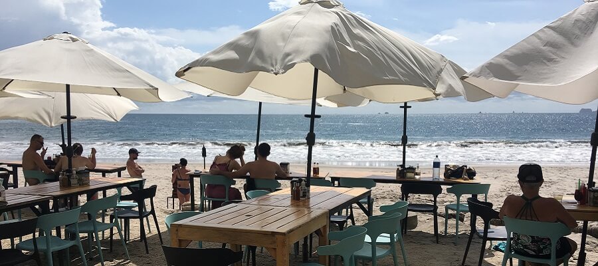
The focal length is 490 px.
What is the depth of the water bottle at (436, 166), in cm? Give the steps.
Edge pixels: (437, 155), (435, 180)
Actual span ~ 35.3 cm
Span in the image = sqrt((437 - 435)**2 + (180 - 155)**2) = 25 px
Distance = focal length * actual span / span in the image = 490 * 35.3 / 25 = 691.9 cm
